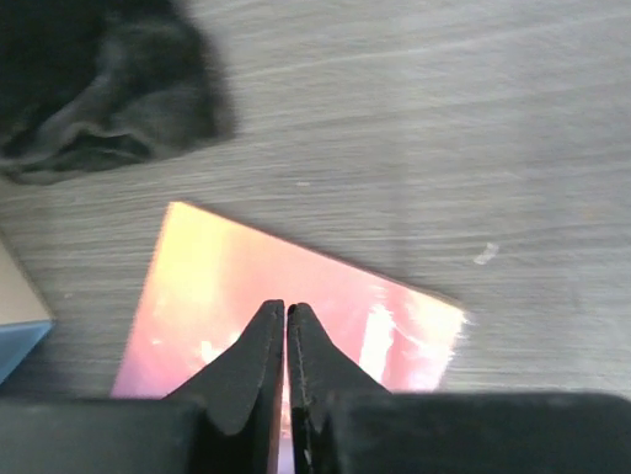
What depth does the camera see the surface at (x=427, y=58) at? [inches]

10.8 inches

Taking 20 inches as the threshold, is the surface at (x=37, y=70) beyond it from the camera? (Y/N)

N

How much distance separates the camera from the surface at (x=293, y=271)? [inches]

11.5 inches

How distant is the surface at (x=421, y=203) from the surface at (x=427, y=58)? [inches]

2.9 inches

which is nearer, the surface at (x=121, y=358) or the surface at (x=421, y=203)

the surface at (x=421, y=203)

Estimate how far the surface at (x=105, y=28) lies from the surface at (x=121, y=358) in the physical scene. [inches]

7.7 inches

